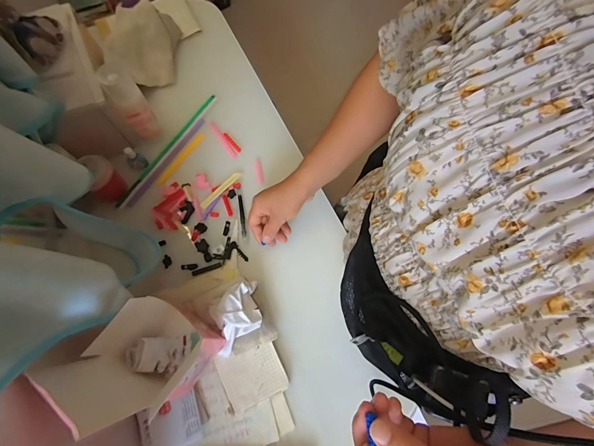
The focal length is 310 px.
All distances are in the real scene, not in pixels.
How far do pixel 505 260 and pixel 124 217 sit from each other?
55.0 cm

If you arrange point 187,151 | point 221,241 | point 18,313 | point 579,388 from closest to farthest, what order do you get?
point 579,388 → point 18,313 → point 221,241 → point 187,151

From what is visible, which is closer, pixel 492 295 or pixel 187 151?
pixel 492 295

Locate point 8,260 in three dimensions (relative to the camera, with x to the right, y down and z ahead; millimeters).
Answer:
(-213, 27, 225)

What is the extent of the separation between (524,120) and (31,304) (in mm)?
376

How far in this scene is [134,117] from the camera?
0.51 m

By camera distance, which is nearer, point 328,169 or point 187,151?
point 328,169

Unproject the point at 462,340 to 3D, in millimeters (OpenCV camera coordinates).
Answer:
(149, 106, 275)

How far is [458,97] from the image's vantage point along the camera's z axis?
0.19 meters

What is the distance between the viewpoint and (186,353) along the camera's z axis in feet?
1.45

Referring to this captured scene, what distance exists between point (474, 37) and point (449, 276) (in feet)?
0.48

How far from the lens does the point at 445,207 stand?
206 millimetres

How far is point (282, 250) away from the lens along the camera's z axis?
0.53 m

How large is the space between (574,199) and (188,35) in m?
0.75

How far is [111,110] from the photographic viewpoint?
492 mm

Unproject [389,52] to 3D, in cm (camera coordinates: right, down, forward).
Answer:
(10.6, -19.5, 35.0)

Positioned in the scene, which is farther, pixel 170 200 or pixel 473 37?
pixel 170 200

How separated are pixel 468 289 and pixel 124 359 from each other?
420 mm

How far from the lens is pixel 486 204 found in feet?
0.60

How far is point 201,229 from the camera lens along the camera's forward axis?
0.53 m

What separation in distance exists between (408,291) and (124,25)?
0.67 metres

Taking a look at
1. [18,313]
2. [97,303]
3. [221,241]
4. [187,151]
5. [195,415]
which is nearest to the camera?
[18,313]

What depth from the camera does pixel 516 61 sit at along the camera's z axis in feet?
0.54
